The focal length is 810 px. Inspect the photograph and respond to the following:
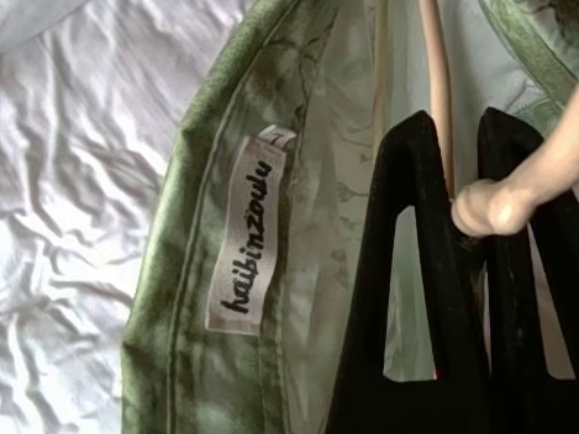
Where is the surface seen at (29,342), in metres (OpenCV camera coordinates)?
(-0.271, 0.132, 0.891)

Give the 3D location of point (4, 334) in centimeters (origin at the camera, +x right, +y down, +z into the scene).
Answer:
(-29.8, 12.4, 89.7)

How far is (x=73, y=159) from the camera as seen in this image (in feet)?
3.252

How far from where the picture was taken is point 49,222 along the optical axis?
955mm

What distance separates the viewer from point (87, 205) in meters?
0.960

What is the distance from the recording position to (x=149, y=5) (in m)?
1.092

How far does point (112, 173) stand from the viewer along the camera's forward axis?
976 mm

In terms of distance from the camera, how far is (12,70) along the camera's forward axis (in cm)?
106.1

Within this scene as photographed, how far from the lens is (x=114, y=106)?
1.022 meters

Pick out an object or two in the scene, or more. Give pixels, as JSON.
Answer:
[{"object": "shirt", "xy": [215, 311]}]

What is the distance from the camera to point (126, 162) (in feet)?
3.223
